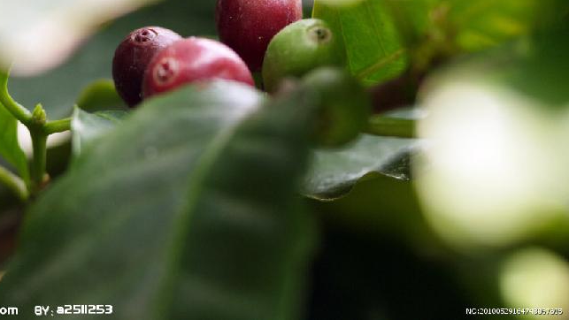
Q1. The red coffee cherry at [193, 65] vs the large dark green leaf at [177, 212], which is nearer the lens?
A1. The large dark green leaf.

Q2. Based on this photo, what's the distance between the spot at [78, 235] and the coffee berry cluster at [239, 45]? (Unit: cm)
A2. 5.6 cm.

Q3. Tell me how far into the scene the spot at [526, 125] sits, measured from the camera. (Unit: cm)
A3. 12.3 cm.

